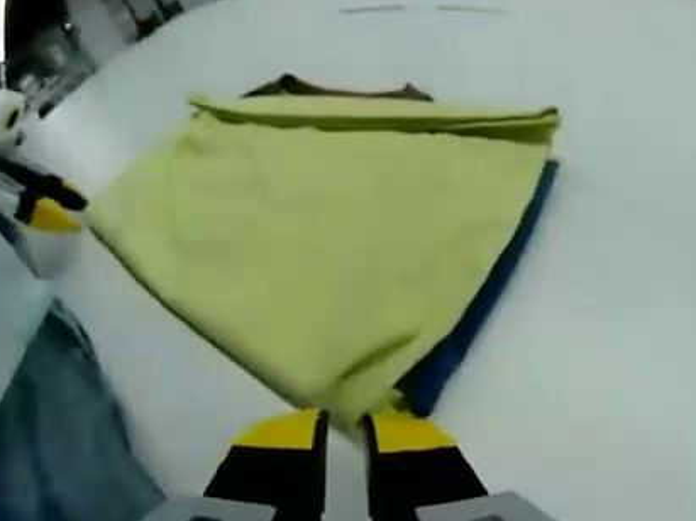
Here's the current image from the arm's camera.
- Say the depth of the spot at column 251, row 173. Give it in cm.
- I'd estimate 23.7 centimetres.
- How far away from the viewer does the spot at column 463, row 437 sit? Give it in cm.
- The spot at column 463, row 437 sits about 11.5 centimetres away.
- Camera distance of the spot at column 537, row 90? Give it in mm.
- 224 millimetres or so.
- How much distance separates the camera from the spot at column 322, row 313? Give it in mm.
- Roughly 153 millimetres from the viewpoint.
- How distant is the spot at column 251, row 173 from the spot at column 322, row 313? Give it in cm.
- Looks like 13.1 centimetres.
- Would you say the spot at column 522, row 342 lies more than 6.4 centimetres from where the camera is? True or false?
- true
